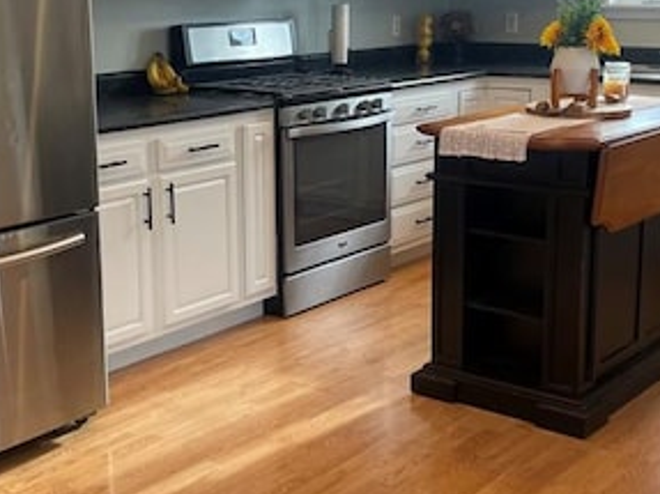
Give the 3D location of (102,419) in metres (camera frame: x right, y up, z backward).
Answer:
(-0.73, -0.55, -3.54)

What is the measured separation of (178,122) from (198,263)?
0.54m

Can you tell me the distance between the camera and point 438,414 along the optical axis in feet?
11.7

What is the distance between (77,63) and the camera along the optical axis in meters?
3.14

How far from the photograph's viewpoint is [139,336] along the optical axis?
3.90 m

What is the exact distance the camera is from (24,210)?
10.0 ft

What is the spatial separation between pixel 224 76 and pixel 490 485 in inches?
97.3

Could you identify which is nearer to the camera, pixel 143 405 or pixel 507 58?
pixel 143 405

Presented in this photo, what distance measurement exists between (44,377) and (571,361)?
159 cm

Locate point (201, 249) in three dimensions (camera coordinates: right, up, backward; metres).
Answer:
(-0.48, -0.01, -4.09)

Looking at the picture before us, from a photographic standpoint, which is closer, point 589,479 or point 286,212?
point 589,479

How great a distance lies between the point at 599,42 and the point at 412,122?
155 cm

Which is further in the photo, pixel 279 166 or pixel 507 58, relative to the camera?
pixel 507 58

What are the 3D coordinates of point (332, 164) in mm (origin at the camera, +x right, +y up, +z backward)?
(9, 348, -4614)

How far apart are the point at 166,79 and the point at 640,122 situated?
1960 millimetres

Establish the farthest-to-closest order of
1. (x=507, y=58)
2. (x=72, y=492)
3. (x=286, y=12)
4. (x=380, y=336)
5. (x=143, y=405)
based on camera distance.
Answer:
(x=507, y=58) > (x=286, y=12) > (x=380, y=336) > (x=143, y=405) > (x=72, y=492)

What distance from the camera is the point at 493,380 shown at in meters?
3.60

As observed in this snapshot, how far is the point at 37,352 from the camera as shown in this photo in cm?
318

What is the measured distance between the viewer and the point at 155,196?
3849 millimetres

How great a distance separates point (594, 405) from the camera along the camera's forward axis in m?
3.44

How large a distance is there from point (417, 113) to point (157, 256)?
1.74 m

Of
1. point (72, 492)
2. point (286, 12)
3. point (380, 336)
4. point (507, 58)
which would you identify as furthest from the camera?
point (507, 58)

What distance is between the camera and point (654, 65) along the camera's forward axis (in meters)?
5.71
